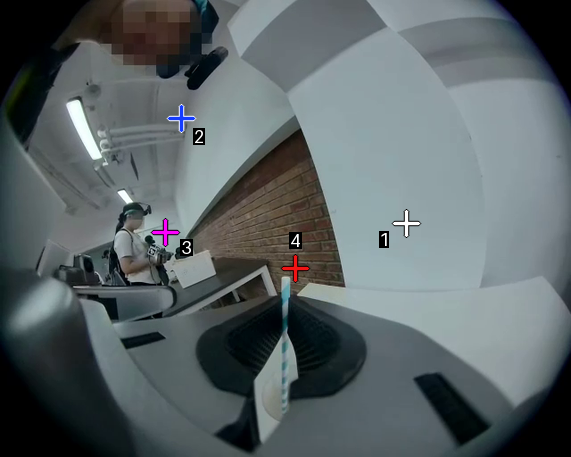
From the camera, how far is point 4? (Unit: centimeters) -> about 84.3cm
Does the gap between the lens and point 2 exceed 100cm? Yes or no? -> yes
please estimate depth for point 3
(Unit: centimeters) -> about 366.6cm
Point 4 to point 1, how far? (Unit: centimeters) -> about 68.6cm
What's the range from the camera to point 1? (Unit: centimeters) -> about 25.6cm
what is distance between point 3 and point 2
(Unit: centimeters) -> about 380.3cm
